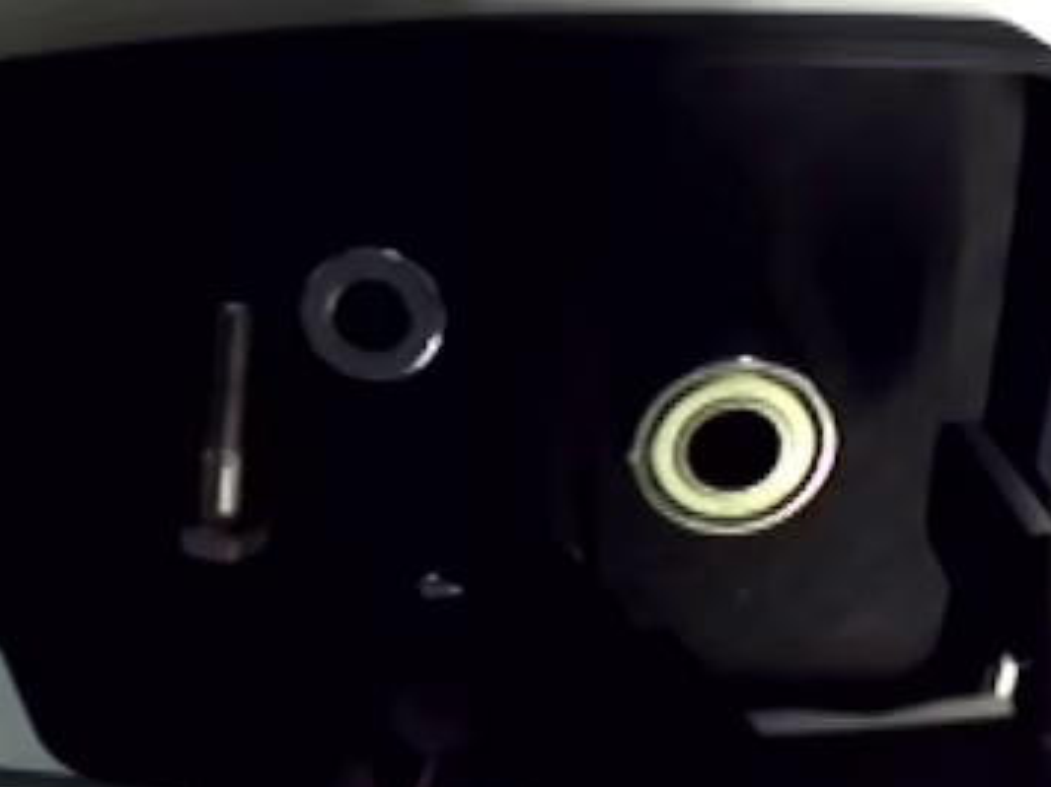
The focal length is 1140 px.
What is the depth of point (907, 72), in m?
0.17
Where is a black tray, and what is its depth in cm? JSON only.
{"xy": [57, 229], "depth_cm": 17.6}
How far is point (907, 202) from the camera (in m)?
0.18
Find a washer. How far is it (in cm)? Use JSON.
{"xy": [321, 318], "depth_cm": 18.3}
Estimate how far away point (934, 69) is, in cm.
16.8
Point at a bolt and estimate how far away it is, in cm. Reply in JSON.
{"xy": [226, 433], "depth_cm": 18.5}
